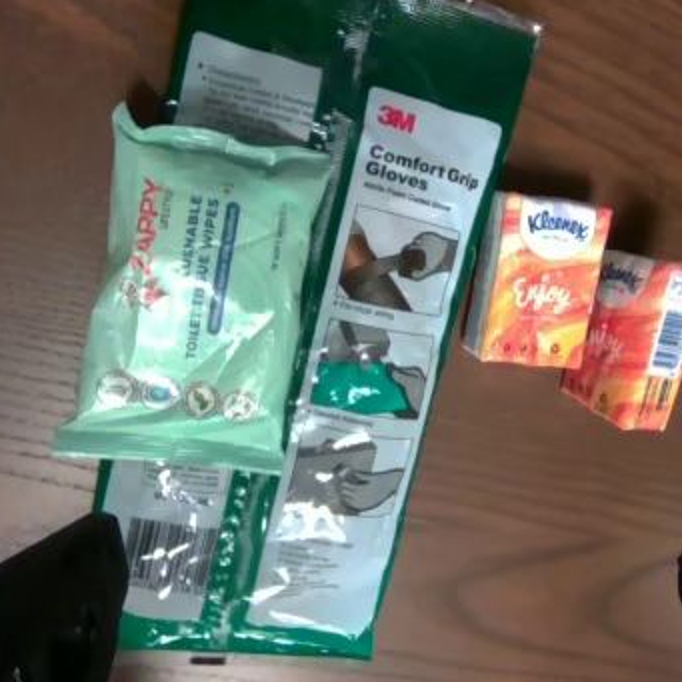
Prompt: If the gripper's lateral error is its position minus the barcode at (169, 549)'s, with rightward positive in the camera view, is that error negative or positive?
Options: negative | positive
Response: positive

Prompt: After rotating this photo by 360 degrees, is the barcode to the right or left of the green glove pack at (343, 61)?
Options: left | right
Response: left

Prompt: Sliding a ruler held flat across the picture from its bottom edge upward, which of the barcode or the green glove pack does the ruler reach first?
Options: the green glove pack | the barcode
Response: the barcode

Prompt: Sweeping upward from the bottom border of the picture, would the green glove pack be reached before the barcode?
Options: yes | no
Response: no

